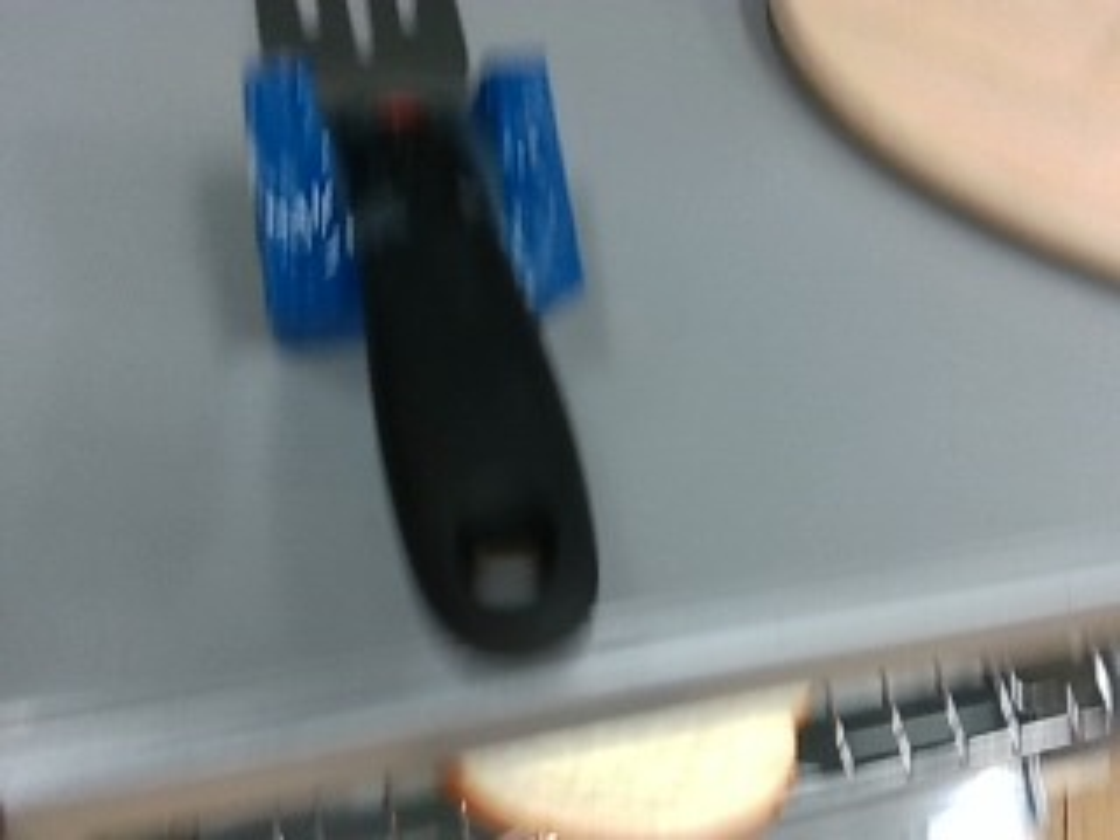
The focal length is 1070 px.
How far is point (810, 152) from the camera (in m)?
0.239
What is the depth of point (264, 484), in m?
0.189
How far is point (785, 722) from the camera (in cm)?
28.2
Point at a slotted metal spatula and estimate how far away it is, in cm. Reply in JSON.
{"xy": [481, 456], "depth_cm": 13.2}
